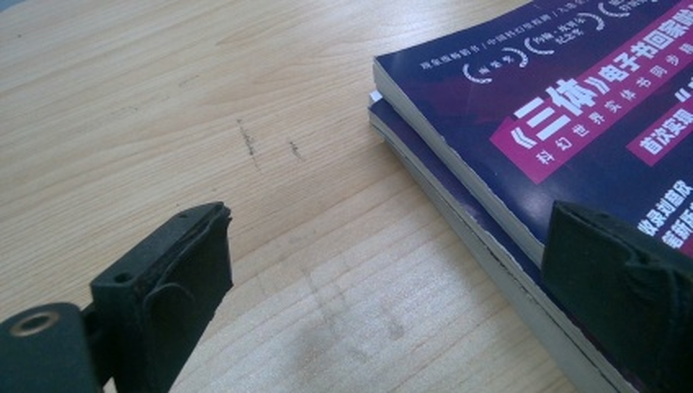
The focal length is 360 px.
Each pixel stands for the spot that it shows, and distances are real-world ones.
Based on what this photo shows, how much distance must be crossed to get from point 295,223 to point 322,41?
0.13 metres

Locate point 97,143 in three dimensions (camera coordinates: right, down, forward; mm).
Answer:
(-146, -31, 206)

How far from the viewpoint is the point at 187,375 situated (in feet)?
0.43

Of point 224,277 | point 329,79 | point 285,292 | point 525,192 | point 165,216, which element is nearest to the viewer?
point 224,277

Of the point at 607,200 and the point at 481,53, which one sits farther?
the point at 481,53

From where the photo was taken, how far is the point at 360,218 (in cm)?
15.9

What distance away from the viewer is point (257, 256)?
15.6 cm

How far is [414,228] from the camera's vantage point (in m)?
0.15

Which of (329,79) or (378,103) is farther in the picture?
(329,79)

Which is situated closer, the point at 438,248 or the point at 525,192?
the point at 525,192

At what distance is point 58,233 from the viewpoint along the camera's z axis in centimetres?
17.5

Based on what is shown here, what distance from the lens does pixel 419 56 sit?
15.6 centimetres

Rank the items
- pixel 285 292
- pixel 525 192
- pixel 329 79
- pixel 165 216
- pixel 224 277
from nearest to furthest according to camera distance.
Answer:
1. pixel 224 277
2. pixel 525 192
3. pixel 285 292
4. pixel 165 216
5. pixel 329 79

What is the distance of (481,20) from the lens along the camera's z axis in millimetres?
224

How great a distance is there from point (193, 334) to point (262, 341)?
67 millimetres

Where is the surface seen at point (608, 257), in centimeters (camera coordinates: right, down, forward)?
(5.2, 1.2, 7.1)

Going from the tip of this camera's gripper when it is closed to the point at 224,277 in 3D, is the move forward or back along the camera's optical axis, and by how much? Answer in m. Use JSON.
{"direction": "back", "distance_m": 0.023}

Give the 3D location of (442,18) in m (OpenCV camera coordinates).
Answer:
(0.062, -0.115, 0.229)

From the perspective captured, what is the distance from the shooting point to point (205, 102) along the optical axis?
0.21 meters

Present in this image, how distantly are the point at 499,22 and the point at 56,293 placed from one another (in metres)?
0.24

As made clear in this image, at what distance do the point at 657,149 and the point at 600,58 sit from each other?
50mm

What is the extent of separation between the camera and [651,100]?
0.446 feet

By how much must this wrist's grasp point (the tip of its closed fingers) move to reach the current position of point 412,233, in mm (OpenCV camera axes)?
(19, 8, 39)

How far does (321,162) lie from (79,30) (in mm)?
249

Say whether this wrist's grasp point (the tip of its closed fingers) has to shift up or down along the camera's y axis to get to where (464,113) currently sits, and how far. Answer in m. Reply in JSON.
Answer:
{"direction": "up", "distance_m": 0.040}

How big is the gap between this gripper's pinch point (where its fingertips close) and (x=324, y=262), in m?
0.05

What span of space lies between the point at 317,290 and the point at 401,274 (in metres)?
0.03
